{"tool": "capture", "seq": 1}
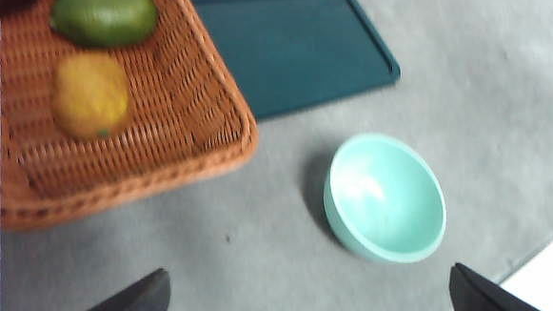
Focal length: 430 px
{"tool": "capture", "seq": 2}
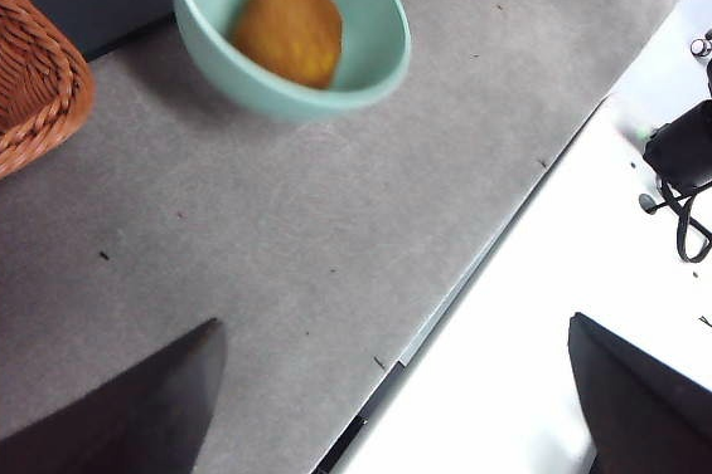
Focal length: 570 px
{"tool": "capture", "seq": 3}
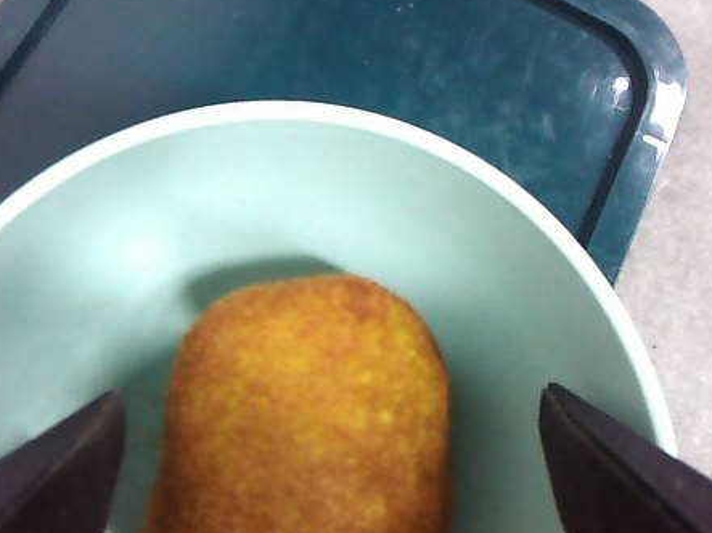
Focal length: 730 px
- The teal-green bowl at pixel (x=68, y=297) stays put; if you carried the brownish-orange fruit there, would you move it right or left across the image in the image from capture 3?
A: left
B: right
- A
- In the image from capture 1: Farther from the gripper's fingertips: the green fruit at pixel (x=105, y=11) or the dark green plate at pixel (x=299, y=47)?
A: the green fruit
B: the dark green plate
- B
